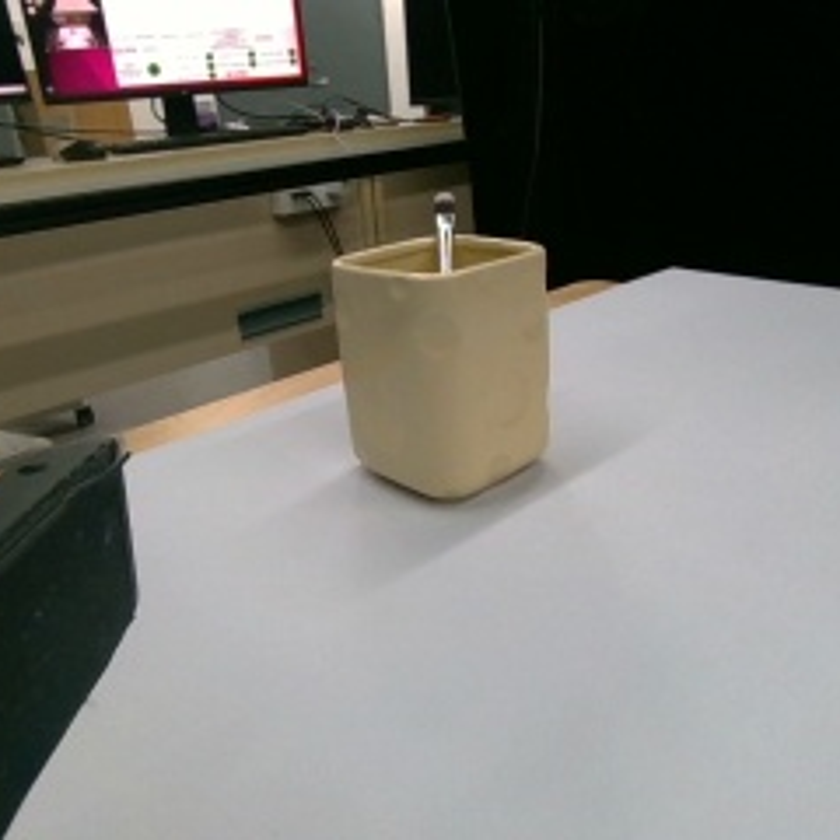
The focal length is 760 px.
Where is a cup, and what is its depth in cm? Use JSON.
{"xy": [442, 334], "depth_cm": 32.0}
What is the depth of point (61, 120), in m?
1.755
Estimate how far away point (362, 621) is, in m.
0.285
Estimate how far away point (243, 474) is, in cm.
41.0
